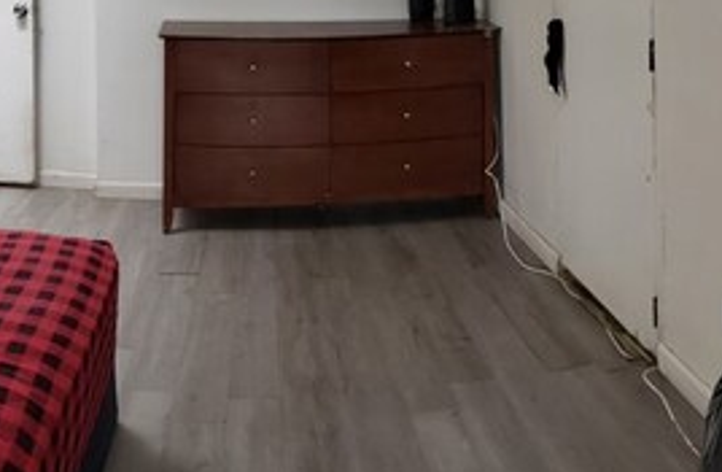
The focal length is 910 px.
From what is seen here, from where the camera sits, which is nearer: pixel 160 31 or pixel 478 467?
pixel 478 467

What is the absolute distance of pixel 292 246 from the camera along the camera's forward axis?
401 cm

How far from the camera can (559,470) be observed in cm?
239

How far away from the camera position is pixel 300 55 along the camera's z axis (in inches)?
156

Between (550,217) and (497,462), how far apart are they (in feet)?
5.25

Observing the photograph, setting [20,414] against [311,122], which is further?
[311,122]

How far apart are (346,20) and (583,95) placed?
5.09ft

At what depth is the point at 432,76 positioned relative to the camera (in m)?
4.19

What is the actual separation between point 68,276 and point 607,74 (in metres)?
1.94

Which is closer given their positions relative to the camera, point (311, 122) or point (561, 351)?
point (561, 351)

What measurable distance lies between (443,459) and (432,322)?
878 mm

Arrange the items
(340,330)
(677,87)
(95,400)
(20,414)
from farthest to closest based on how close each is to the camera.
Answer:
(340,330) → (677,87) → (95,400) → (20,414)

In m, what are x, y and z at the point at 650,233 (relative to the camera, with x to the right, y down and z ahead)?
(0.86, -0.02, 2.93)

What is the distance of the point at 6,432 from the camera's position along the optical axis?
1514mm

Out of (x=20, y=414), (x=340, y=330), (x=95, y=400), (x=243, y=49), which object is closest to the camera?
(x=20, y=414)

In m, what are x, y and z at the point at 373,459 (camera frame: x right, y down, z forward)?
(0.02, 0.56, 2.41)

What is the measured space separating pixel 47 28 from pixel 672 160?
3.18m

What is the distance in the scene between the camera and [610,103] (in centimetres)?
316

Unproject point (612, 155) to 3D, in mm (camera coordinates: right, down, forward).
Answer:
(824, -280, 3168)

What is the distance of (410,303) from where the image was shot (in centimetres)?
342

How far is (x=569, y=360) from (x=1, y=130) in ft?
9.97

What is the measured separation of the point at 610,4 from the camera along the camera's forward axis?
3.07 meters

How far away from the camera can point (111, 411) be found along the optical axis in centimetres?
238
